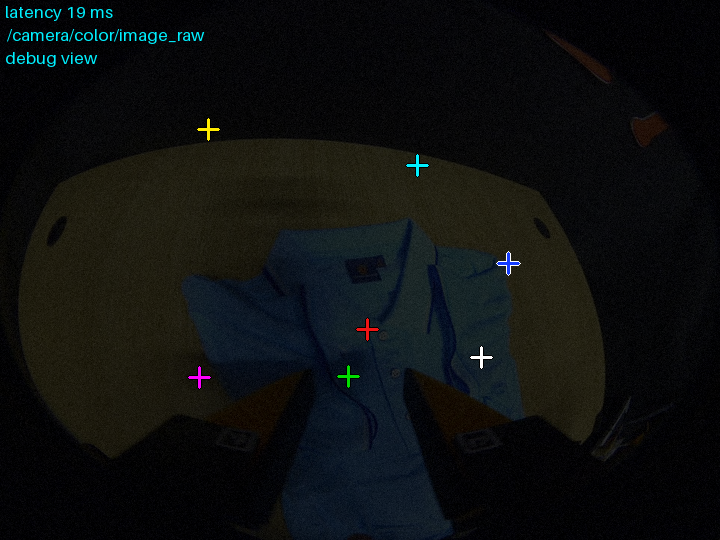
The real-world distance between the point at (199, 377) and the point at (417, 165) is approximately 0.408 metres.
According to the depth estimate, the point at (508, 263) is 0.297 metres from the camera.
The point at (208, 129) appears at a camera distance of 0.222 metres.
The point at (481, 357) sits 0.200 metres from the camera.
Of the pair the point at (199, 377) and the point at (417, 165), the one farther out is the point at (417, 165).
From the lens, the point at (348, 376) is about 0.171 metres away.
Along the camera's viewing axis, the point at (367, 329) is 0.193 metres out.
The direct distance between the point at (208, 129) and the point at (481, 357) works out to 0.453 metres.
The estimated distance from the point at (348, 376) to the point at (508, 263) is 0.277 metres.
